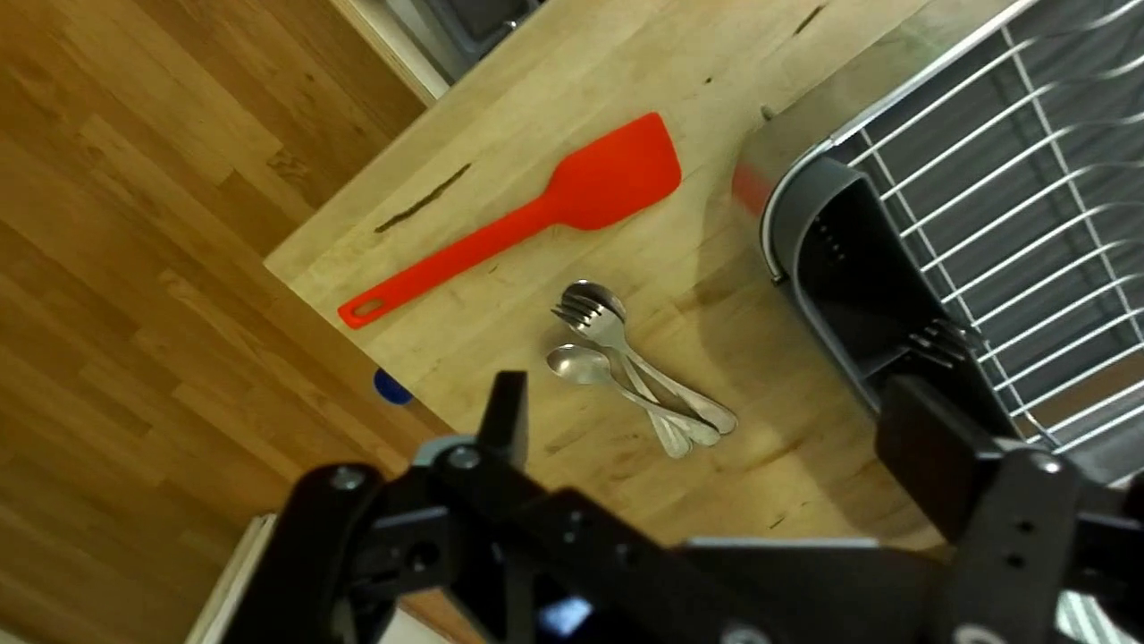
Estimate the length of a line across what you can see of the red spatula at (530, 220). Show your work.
Actual size ≈ 25.8 cm
Edge pixels: (342, 319), (672, 147)
Size in the image = √((672 − 342)² + (319 − 147)²) = 372 px
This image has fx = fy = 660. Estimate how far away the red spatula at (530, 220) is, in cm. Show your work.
Depth = focal length × actual size ÷ size in the image = 660 × 25.8 ÷ 372 = 45.8 cm
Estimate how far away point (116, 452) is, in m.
1.66
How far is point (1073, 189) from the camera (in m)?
0.40
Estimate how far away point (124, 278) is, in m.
1.44
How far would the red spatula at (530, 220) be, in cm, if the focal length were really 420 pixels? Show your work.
Depth = focal length × actual size ÷ size in the image = 420 × 25.8 ÷ 372 = 29.1 cm
